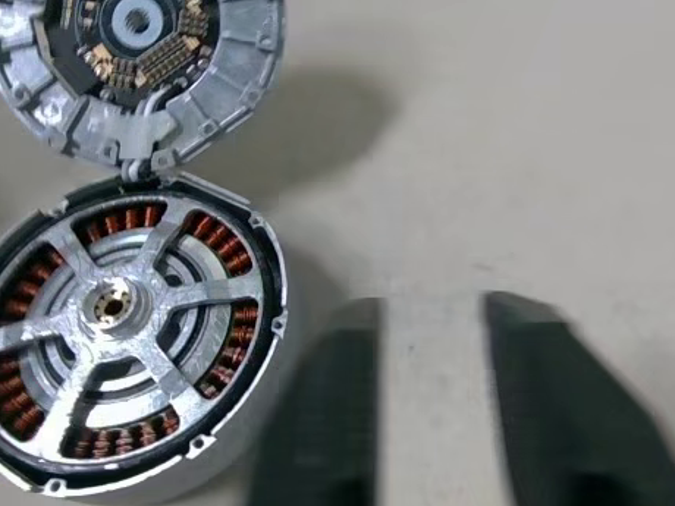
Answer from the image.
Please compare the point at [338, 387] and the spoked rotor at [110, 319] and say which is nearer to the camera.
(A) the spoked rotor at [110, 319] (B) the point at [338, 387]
B
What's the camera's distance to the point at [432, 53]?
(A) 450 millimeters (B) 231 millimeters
B
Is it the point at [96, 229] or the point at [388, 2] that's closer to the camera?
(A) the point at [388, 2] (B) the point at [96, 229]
B
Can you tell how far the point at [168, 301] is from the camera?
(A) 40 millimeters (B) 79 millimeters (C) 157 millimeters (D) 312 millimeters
C
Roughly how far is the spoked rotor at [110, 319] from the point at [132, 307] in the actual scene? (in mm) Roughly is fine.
6 millimeters
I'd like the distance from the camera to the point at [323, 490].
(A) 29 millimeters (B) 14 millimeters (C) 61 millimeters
C
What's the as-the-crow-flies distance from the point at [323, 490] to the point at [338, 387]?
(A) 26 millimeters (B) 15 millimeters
B
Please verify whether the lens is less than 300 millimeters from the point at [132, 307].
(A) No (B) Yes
B
